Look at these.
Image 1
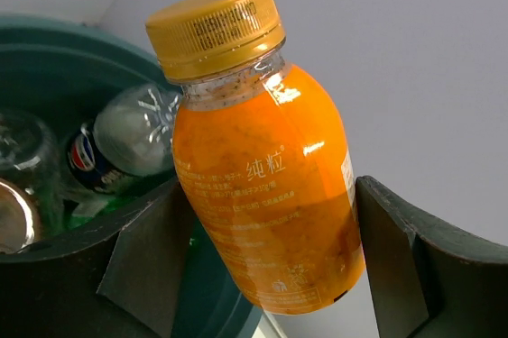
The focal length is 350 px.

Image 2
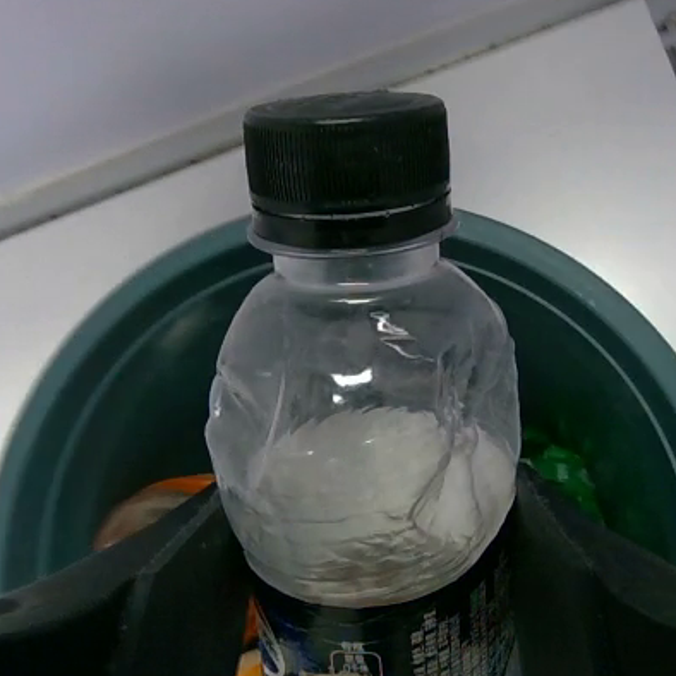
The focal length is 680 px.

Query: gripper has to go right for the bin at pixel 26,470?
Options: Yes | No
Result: No
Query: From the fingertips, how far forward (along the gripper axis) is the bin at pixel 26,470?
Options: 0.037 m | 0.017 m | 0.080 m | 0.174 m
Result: 0.037 m
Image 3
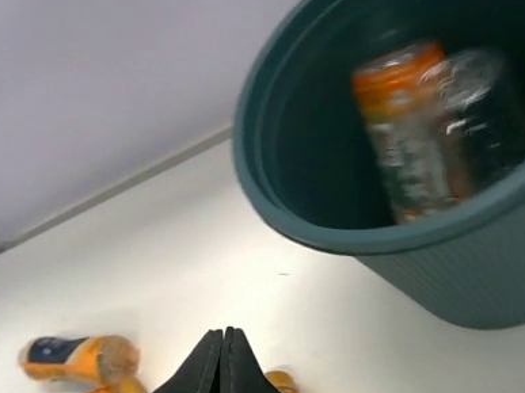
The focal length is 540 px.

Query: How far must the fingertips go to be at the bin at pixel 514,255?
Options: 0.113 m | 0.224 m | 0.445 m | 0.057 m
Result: 0.224 m
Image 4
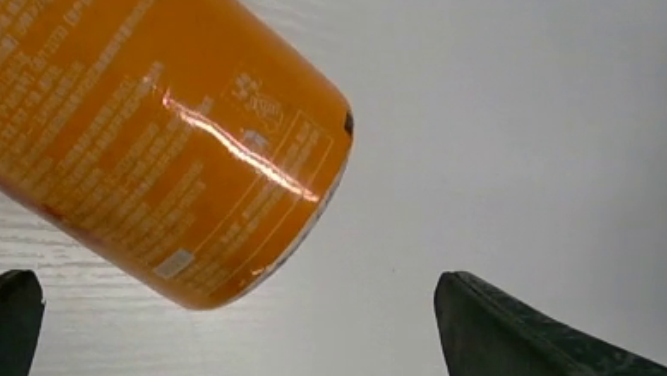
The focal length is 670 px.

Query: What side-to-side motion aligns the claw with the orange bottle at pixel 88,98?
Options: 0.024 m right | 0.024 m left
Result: 0.024 m left
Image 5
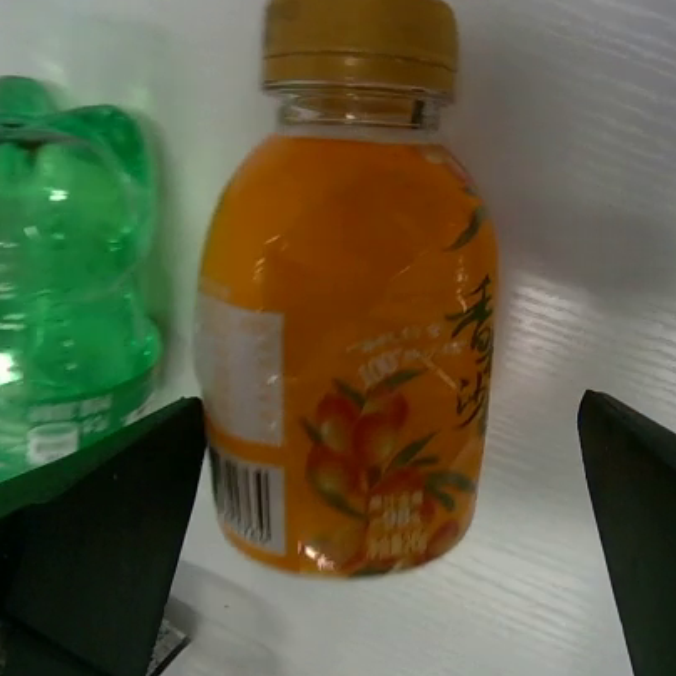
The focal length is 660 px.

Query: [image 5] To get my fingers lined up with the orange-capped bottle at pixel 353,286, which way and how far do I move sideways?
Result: 0.006 m left
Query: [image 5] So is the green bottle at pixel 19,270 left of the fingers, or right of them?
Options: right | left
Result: left
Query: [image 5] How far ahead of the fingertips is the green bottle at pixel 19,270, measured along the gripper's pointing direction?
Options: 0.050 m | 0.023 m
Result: 0.023 m
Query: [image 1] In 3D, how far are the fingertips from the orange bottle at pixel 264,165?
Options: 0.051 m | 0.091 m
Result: 0.051 m
